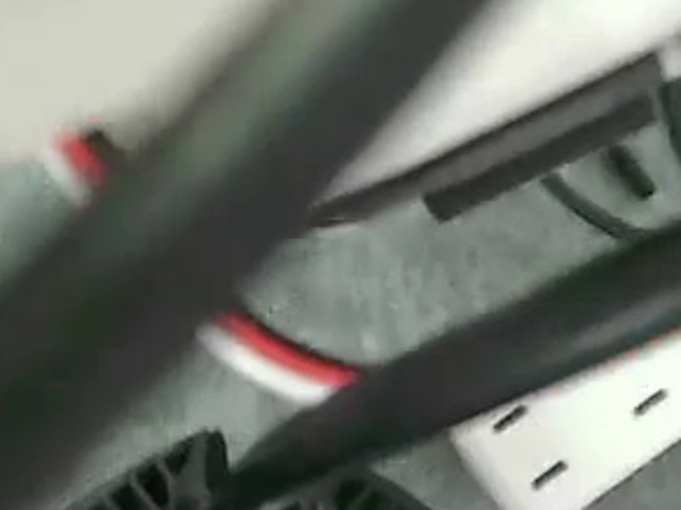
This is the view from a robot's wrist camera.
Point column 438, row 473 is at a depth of twenty centimetres.
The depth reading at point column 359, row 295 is twenty centimetres.
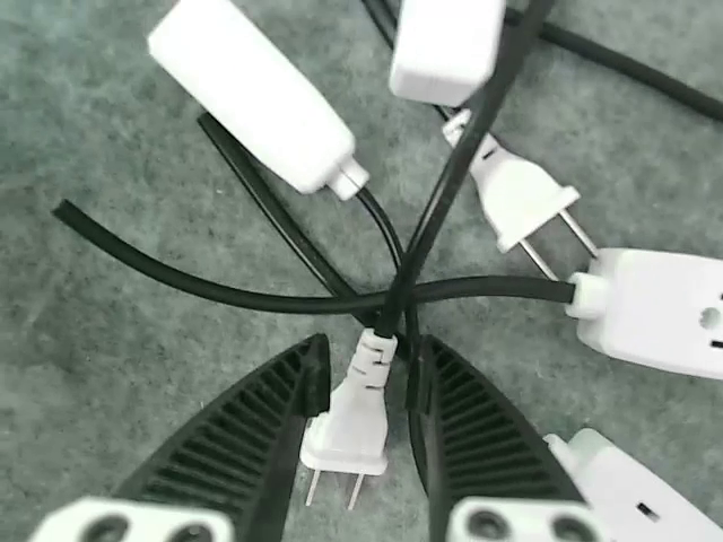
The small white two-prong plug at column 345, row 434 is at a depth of thirteen centimetres.
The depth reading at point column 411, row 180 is fourteen centimetres.
